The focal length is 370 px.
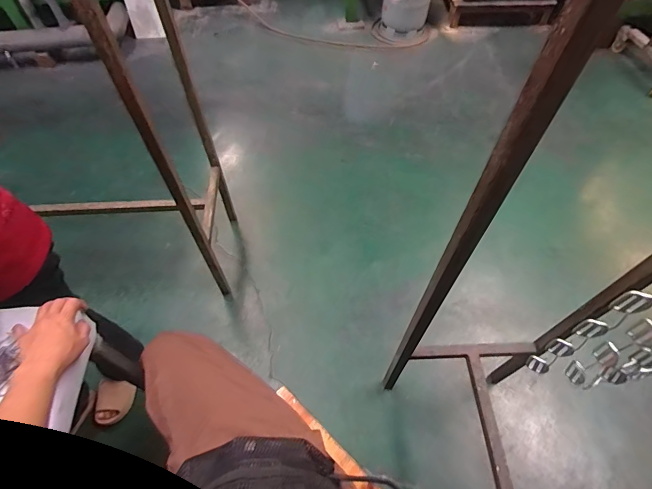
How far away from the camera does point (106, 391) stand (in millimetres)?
1167

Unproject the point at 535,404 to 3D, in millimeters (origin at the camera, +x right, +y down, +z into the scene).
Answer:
(697, 532, 1253)

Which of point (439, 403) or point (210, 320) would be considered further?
point (210, 320)

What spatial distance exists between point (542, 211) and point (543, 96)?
161.1cm

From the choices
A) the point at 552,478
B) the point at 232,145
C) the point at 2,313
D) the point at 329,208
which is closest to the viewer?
the point at 2,313

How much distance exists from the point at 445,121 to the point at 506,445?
4.996 ft

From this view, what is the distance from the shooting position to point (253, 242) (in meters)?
1.674

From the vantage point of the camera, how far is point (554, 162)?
5.923 ft

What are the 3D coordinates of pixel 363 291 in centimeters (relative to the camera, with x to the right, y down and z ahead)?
(15.3, 19.4, 153.9)

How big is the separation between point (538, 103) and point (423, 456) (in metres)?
1.168

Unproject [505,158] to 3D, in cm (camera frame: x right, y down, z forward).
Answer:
(20.5, -9.8, 42.9)

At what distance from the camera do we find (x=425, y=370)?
1306 mm

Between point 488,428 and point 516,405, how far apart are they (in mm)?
439

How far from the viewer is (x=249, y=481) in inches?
13.99

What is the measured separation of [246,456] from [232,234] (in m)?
1.315

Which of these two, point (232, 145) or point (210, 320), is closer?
point (210, 320)

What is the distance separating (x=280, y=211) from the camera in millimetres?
1760

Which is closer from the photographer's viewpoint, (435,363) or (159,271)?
(435,363)

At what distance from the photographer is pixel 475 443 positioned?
1.178m

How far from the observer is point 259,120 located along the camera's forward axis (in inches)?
81.86

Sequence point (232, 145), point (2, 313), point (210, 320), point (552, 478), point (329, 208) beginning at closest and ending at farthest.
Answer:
point (2, 313)
point (552, 478)
point (210, 320)
point (329, 208)
point (232, 145)

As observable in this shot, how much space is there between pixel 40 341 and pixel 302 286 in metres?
1.034

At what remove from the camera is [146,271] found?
153.8cm
